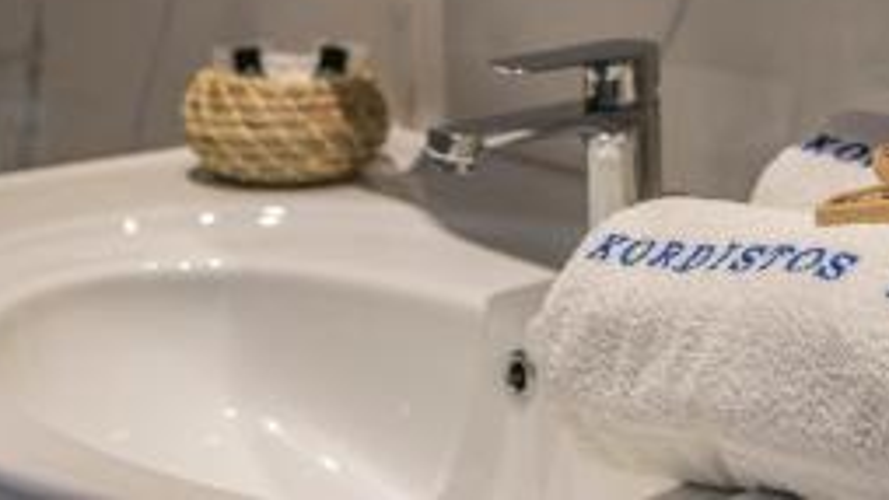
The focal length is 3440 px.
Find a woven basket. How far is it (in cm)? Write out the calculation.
Location: (285, 127)
Edge pixels: (183, 124), (386, 127)
Apparent size = sqrt((386 - 183)**2 + (127 - 124)**2) = 203 px
Real size ~ 12.5 cm
Depth = focal length * real size / apparent size = 3440 * 12.5 / 203 = 211.8 cm
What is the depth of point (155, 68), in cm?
254.4
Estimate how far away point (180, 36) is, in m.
2.506
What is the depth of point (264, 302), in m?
2.005
